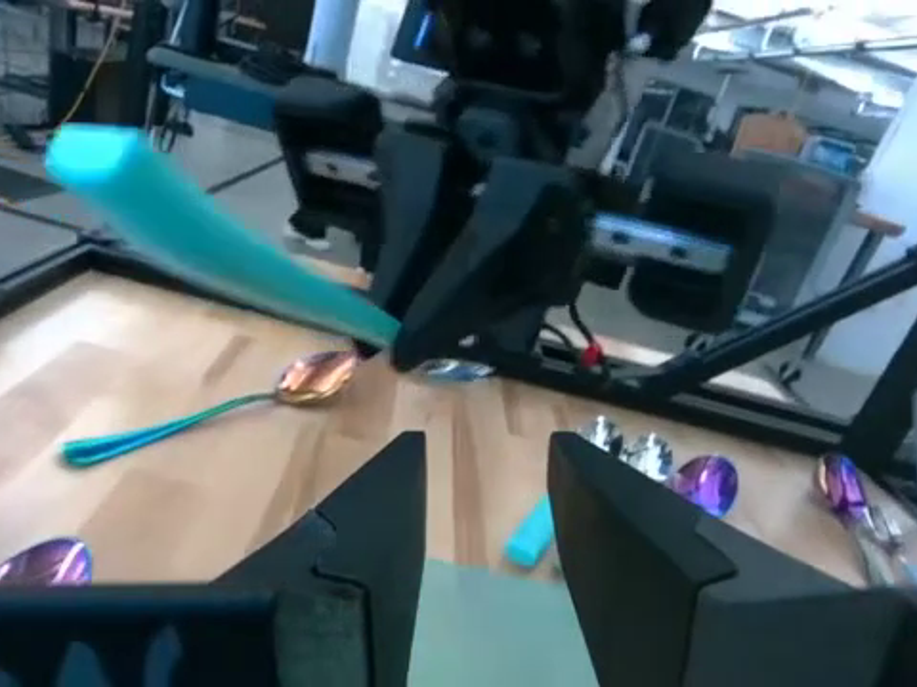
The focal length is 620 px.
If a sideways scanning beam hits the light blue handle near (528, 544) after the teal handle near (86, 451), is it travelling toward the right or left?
right
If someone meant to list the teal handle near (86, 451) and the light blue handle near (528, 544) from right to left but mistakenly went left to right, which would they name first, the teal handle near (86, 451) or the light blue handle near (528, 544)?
the teal handle
